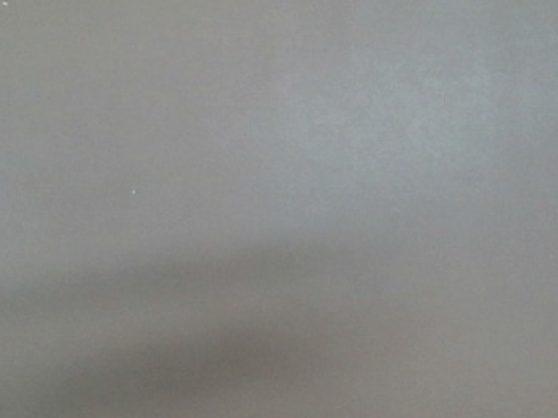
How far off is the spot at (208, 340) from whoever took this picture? 592 millimeters
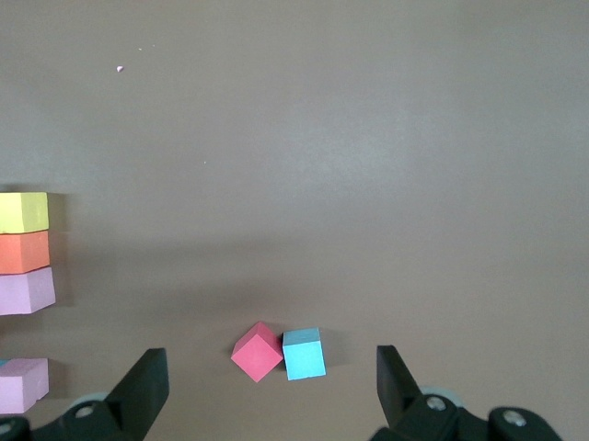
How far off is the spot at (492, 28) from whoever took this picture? 583 millimeters
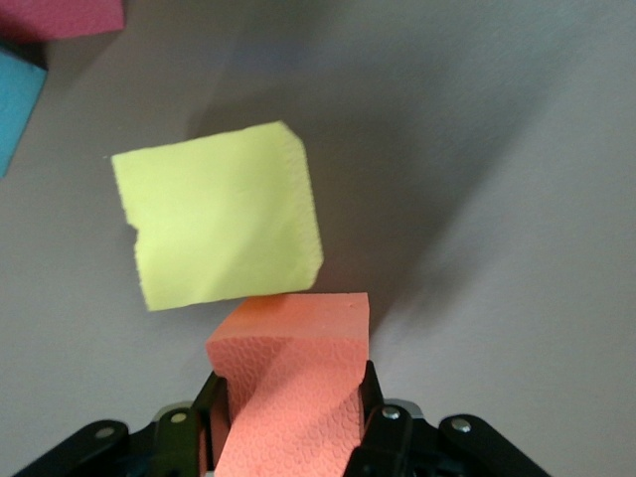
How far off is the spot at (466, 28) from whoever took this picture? 174 millimeters
